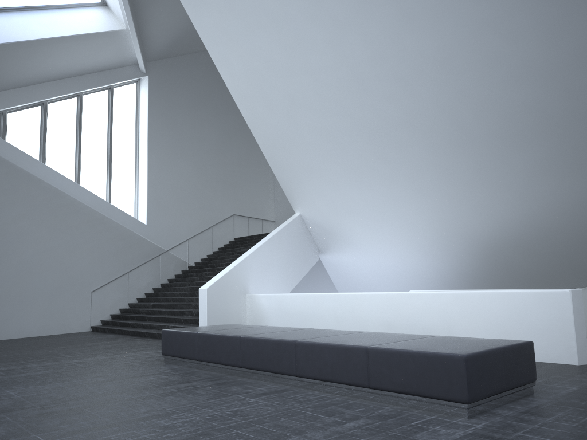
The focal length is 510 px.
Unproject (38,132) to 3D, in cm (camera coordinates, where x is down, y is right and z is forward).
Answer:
(-281, -821, 1634)

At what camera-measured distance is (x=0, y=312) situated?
1421cm

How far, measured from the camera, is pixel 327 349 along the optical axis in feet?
19.4

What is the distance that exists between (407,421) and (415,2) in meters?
6.54

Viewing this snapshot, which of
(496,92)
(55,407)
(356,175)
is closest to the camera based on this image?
(55,407)

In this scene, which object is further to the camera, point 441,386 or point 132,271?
point 132,271

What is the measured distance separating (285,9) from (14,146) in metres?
9.63

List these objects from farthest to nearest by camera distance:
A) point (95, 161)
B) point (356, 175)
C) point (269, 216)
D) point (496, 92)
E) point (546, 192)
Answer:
point (269, 216), point (95, 161), point (356, 175), point (546, 192), point (496, 92)

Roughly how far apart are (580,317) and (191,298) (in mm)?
10924

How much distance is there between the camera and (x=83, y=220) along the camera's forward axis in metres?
16.8

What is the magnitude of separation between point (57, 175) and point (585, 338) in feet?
49.0

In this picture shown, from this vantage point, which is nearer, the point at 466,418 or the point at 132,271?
the point at 466,418

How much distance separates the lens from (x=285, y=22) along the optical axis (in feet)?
34.2

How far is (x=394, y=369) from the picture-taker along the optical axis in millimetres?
5206

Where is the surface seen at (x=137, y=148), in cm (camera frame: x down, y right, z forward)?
(-276, -604, 1964)

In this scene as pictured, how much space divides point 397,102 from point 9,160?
11380 mm

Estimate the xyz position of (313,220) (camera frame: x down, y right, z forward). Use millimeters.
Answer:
(29, 661, 16987)

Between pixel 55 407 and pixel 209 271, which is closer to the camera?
pixel 55 407

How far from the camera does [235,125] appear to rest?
79.6 feet

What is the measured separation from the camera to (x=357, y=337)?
6.55 metres

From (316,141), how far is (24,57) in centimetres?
858

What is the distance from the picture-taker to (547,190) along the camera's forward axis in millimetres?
9622

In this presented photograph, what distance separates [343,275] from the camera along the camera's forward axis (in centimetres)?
1910
